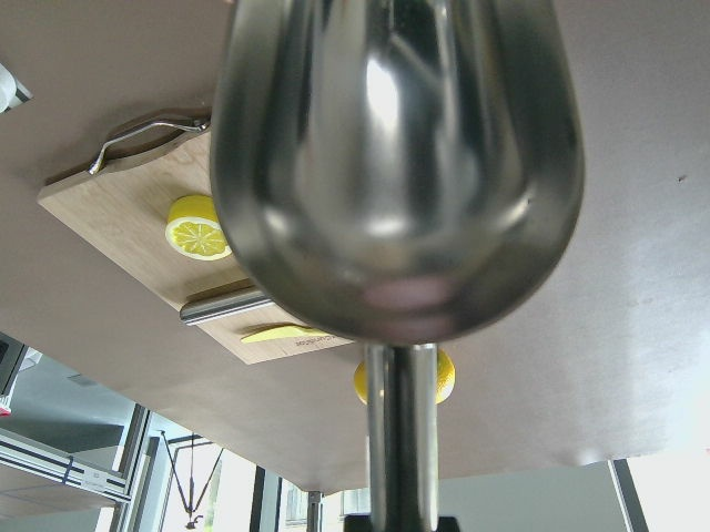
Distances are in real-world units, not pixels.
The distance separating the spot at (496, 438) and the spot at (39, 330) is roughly 75.3 cm.
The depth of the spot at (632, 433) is 91.8 cm.
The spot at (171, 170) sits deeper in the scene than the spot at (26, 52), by 6.1 cm.
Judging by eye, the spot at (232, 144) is 9.9 cm from the camera.
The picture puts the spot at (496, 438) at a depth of 93.6 cm.
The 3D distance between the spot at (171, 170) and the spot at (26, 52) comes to 12.0 cm.
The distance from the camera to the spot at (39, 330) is 63.8 cm.
